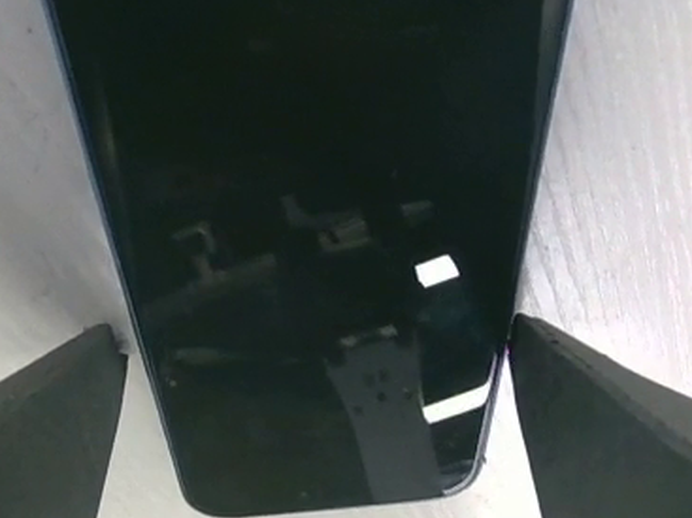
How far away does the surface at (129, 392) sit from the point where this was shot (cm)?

16.2 cm.

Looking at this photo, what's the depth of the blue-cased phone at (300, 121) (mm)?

108 mm.

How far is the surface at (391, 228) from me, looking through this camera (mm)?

123 mm.

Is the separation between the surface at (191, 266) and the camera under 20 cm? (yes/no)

Yes.

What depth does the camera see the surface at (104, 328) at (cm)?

13.5 cm.

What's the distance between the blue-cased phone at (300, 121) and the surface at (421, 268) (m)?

0.037 m.

